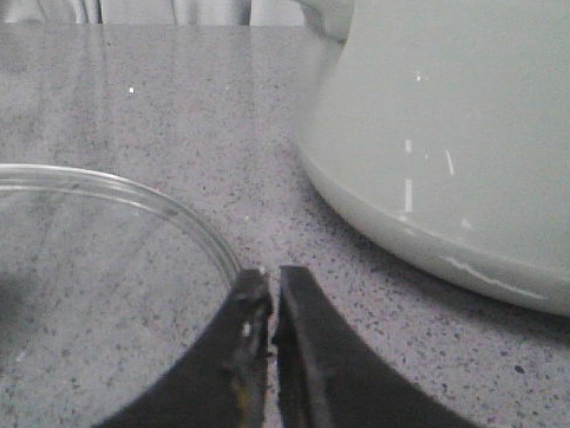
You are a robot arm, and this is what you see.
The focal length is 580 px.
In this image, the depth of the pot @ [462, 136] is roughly 194 mm.
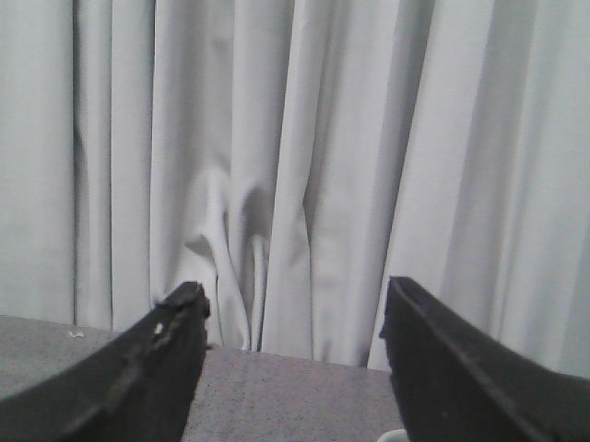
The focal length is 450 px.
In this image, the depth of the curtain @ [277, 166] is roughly 647 mm.
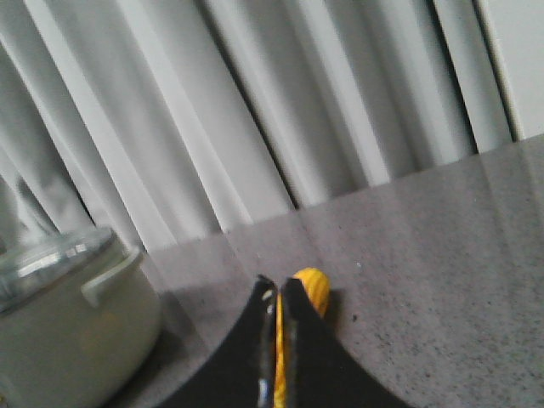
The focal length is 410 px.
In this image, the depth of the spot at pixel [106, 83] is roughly 727 mm.
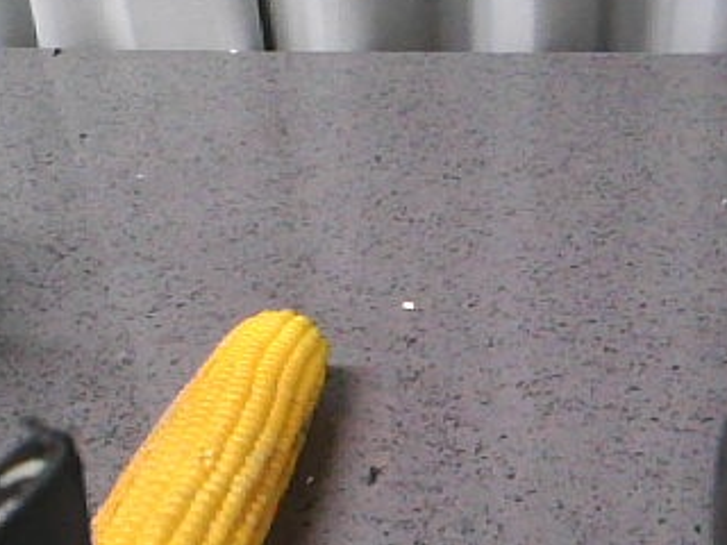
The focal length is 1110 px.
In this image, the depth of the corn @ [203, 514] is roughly 336 mm.
